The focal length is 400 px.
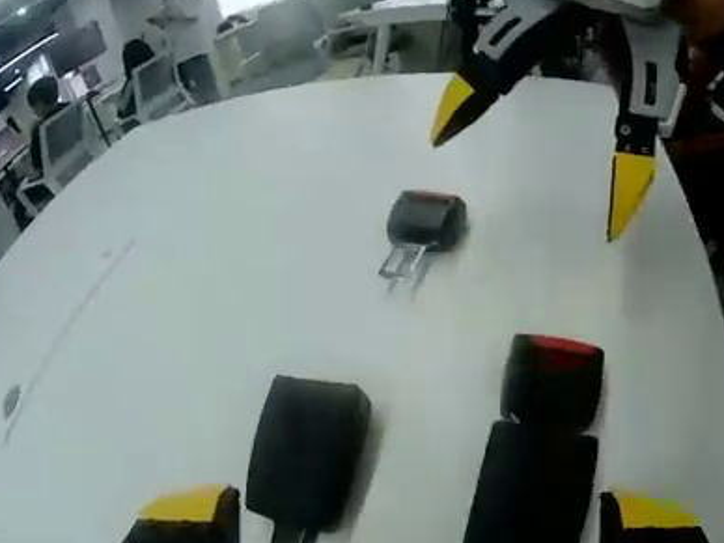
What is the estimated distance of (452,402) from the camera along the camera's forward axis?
0.19 m

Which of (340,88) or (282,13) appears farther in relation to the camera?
(282,13)

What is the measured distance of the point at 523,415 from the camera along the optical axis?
0.16 meters

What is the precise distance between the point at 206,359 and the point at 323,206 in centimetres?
16.4

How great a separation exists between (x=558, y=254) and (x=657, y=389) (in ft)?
0.38

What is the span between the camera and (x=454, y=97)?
0.715ft

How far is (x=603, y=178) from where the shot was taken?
30.1 centimetres

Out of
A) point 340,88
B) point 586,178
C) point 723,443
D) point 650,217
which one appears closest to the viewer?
point 723,443

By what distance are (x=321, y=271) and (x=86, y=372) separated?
0.21 metres

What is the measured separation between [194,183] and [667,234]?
1.598ft

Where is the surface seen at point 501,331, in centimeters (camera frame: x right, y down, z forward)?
(8.0, 3.4, 21.7)

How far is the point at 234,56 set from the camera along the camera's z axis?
8.077ft

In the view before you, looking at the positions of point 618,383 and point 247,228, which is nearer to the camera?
point 618,383

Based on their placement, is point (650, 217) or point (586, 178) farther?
point (586, 178)

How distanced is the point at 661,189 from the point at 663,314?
0.509 feet

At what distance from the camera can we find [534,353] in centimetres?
17.2

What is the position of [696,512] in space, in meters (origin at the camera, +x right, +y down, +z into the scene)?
(0.160, 0.116, 0.113)

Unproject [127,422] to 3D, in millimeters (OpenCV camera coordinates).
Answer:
(-161, 96, 219)

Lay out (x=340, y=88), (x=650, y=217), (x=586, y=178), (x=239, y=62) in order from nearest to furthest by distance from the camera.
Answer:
(x=650, y=217) → (x=586, y=178) → (x=340, y=88) → (x=239, y=62)

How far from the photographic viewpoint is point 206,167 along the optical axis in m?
0.47

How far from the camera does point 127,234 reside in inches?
15.80

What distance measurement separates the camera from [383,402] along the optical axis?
0.661 ft

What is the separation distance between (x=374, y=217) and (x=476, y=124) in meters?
0.19
